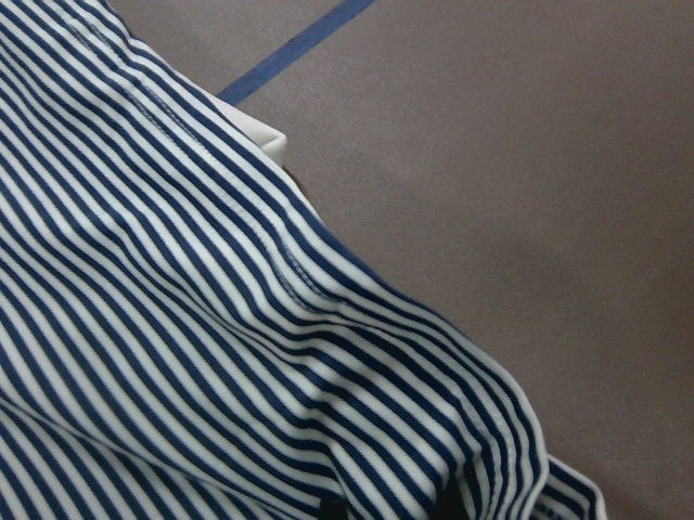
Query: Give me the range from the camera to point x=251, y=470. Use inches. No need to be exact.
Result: 6
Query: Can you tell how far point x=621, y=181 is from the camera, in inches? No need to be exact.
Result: 7
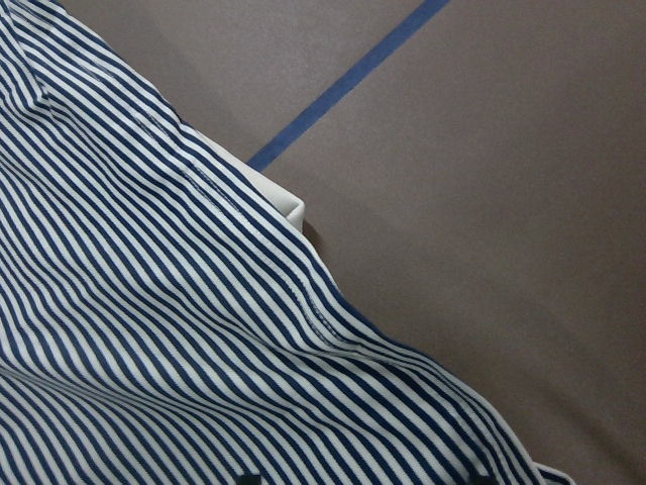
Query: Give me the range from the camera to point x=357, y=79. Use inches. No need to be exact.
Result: 10
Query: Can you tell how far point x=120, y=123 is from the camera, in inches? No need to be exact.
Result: 10
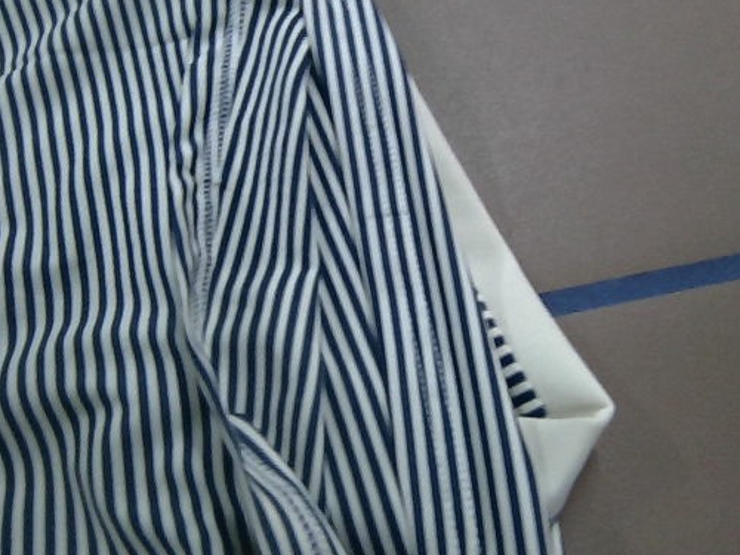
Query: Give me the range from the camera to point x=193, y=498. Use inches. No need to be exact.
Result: 8
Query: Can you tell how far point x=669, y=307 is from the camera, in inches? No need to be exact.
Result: 9
